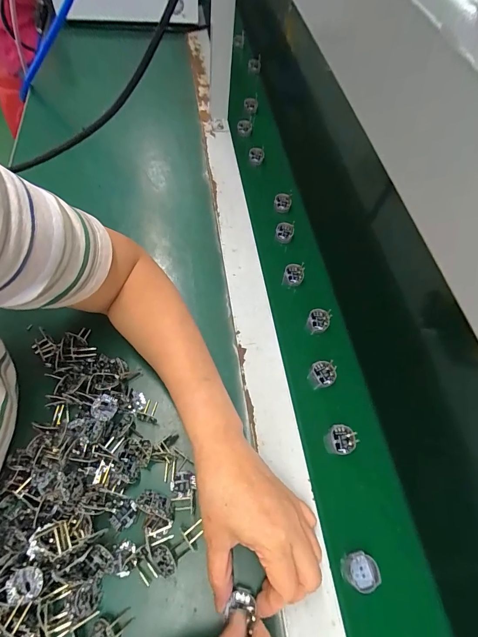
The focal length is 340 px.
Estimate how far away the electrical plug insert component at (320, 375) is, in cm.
39.2
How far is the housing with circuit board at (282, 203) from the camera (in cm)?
54.0
